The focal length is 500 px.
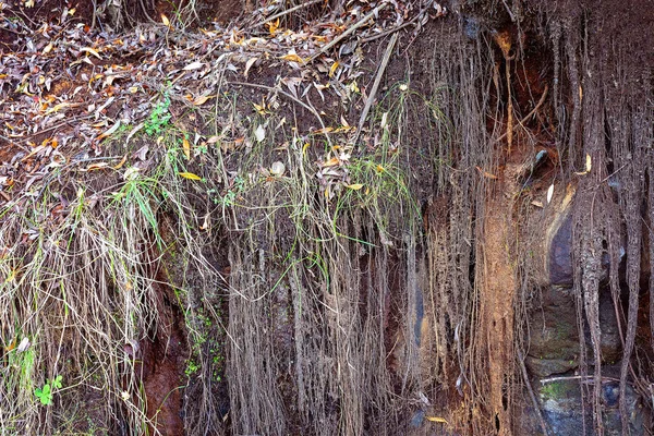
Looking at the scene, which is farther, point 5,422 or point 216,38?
point 216,38

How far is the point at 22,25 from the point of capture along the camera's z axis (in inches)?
148

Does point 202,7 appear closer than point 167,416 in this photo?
No

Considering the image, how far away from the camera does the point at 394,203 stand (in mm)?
2729

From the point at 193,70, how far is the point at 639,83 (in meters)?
2.46

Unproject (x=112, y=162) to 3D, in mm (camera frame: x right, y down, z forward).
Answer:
(-1173, -301, 2760)

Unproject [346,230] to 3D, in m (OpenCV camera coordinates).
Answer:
(0.10, 0.07, 2.70)

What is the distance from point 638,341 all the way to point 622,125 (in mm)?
1098

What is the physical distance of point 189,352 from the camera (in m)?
2.86

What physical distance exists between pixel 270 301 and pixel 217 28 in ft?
6.66

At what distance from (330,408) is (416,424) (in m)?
0.54

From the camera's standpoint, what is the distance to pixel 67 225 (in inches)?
102

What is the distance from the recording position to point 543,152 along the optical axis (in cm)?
279

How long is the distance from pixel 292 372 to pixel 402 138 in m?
1.42

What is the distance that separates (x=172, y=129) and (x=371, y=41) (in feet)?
4.16

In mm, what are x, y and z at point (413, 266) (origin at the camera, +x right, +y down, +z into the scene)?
(484, 271, 2816)

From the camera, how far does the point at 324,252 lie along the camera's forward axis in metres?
2.69

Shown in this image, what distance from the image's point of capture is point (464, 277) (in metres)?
2.80

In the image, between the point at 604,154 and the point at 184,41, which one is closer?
the point at 604,154

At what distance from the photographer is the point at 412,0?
2965 millimetres

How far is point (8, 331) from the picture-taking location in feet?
8.33
